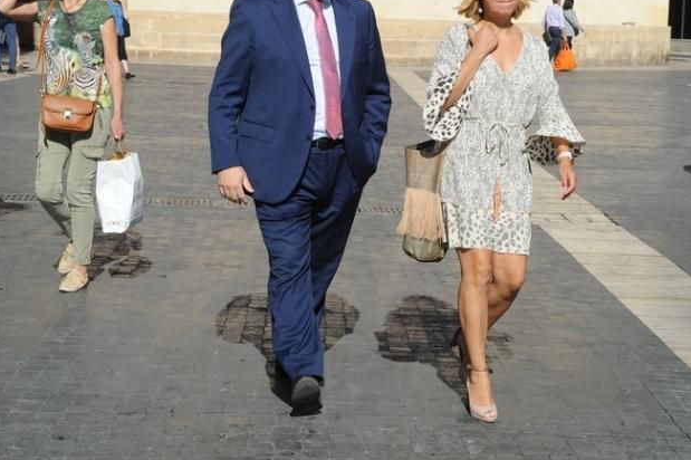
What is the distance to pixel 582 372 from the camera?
603 centimetres

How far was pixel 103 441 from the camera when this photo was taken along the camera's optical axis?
198 inches

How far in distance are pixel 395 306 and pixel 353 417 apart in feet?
6.40

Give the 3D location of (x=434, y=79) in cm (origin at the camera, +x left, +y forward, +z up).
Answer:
(-33, 524, 56)

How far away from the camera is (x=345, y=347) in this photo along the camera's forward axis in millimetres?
6380

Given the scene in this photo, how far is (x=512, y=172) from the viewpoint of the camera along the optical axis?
529 centimetres

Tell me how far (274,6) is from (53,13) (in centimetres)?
264

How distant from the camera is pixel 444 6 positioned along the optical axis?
1352 inches

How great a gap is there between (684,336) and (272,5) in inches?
109

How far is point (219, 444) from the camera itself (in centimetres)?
500

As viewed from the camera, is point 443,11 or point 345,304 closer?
point 345,304

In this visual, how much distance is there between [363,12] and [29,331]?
233 centimetres

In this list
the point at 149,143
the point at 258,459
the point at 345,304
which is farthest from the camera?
the point at 149,143

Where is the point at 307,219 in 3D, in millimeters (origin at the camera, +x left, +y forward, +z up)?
(145, 5417, 41)

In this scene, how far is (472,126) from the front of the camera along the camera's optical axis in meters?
5.27

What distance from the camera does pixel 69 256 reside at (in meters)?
7.75

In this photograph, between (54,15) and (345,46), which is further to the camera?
(54,15)

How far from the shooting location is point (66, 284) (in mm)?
7487

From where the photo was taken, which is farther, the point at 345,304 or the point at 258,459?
the point at 345,304

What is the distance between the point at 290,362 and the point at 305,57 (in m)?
1.15

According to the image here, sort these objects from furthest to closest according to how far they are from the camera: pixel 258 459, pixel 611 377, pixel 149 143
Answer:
pixel 149 143
pixel 611 377
pixel 258 459

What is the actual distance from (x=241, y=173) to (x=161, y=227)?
4.41m

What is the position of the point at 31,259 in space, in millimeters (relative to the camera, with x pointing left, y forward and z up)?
(1838, 8370, -173)
